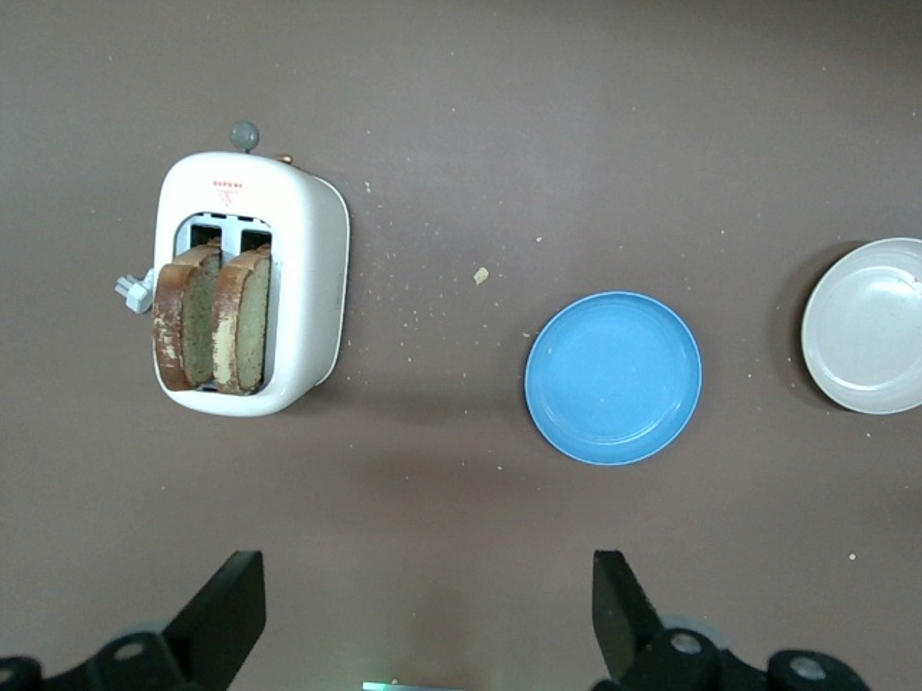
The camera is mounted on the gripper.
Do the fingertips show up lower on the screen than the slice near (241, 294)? yes
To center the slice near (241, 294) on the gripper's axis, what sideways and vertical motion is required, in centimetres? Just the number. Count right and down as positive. -15.0, -8.2
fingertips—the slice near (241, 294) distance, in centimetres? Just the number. 29.4
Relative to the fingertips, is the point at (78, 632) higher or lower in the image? lower
